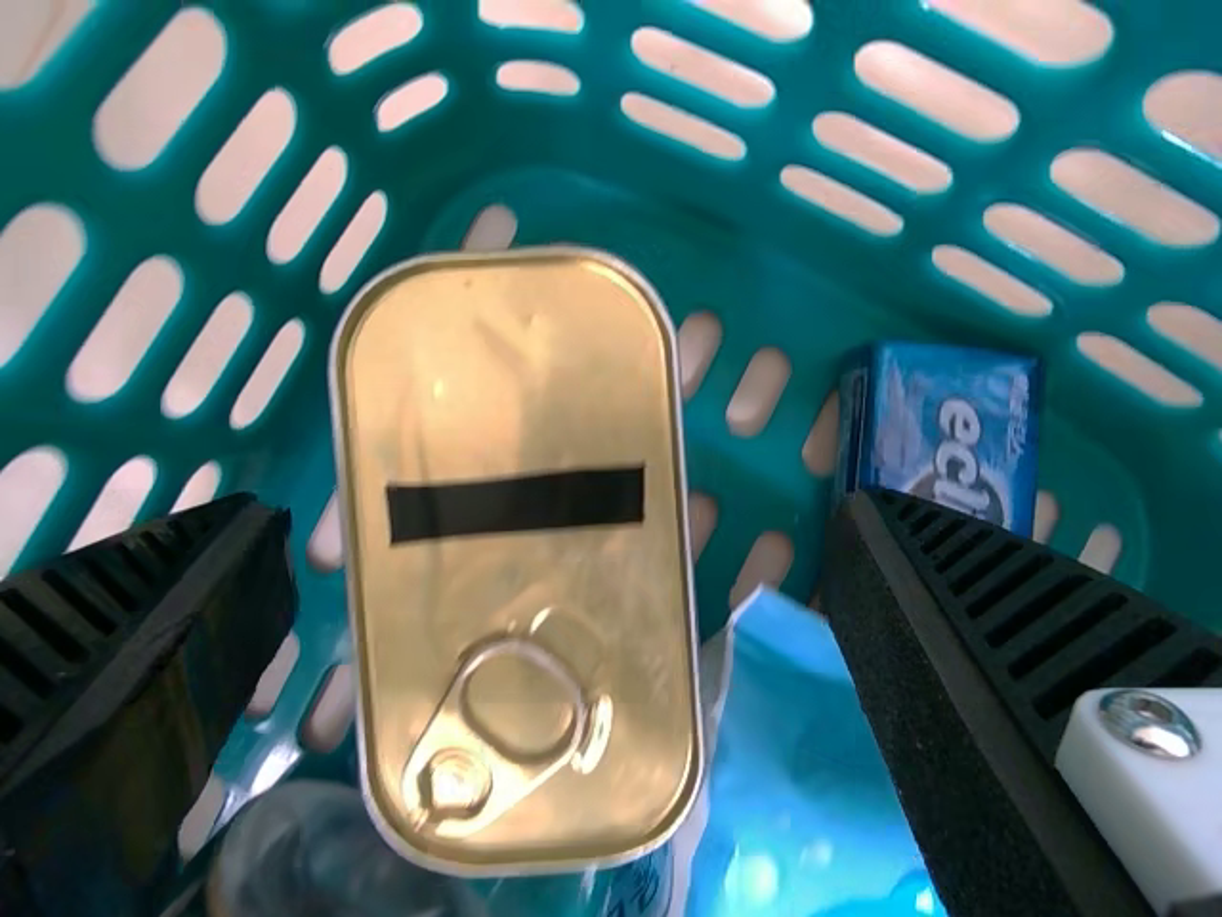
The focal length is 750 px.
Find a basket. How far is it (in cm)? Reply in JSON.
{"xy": [764, 287], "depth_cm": 17.2}
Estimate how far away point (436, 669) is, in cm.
12.1
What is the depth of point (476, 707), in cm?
12.2
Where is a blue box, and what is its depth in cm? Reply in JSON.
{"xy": [944, 430], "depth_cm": 15.3}
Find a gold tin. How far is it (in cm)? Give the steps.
Pixel: (526, 402)
Opposite edges: (494, 252), (541, 873)
Span in pixels = sqrt((541 - 494)**2 + (873 - 252)**2) = 623 px
Real span ~ 10.2 cm
Depth = focal length * real span / span in pixels = 750 * 10.2 / 623 = 12.3 cm
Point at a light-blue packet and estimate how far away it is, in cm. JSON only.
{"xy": [802, 765], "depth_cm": 12.4}
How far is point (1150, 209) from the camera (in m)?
0.111
